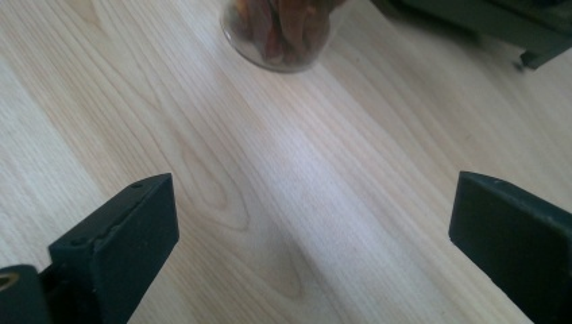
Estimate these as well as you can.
Prompt: how far away is the spot at [54, 142] from the camera in this shot
Response: 0.115 m

Prompt: how far away is the spot at [352, 68] from the camera in this shot
Response: 0.181 m

Prompt: how far away is the spot at [294, 201] from the camera in this shot
Response: 0.139 m

Prompt: how far away is the spot at [161, 135] from the camera in this shot
Response: 0.130 m

Prompt: how far away is the spot at [402, 95] from the camera in this shot
Response: 0.187 m

